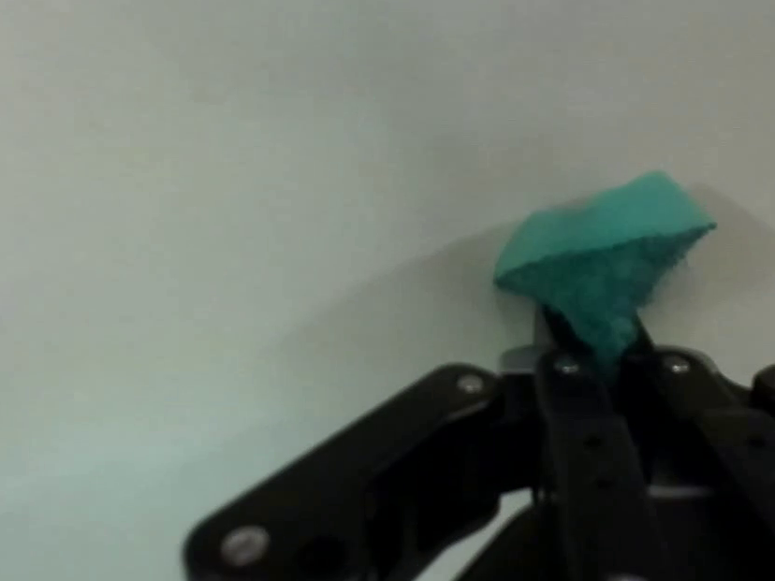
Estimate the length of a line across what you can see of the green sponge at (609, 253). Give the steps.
Actual span ≈ 3.2 cm
Edges: (550, 209), (655, 288)
Apparent span = √((655 − 550)² + (288 − 209)²) = 131 px
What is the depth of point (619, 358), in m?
0.140
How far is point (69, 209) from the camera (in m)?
0.157
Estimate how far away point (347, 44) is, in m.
0.158
